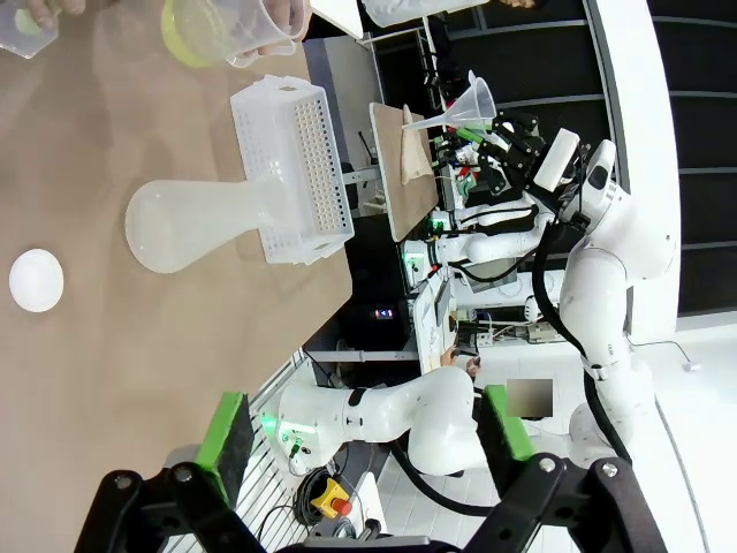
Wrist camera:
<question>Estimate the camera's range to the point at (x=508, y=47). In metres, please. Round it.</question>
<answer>It's roughly 3.99 m from the lens.</answer>
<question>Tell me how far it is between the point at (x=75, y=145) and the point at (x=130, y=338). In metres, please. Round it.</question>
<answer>About 0.20 m, straight-line.</answer>
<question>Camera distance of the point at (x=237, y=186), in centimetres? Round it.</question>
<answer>57 cm from the camera.</answer>
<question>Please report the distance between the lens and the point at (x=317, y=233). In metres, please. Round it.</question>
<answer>That's 0.80 m.</answer>
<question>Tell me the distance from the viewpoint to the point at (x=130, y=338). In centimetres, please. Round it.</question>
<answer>Maybe 38 cm.</answer>
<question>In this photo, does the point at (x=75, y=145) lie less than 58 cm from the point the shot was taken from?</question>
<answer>yes</answer>
